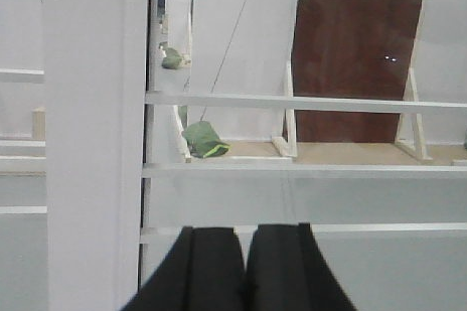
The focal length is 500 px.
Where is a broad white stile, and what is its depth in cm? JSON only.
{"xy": [95, 115], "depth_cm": 41.9}
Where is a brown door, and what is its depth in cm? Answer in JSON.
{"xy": [367, 13], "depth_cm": 47.4}
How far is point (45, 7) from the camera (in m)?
0.389
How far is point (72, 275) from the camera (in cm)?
45.8
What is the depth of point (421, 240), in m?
0.539
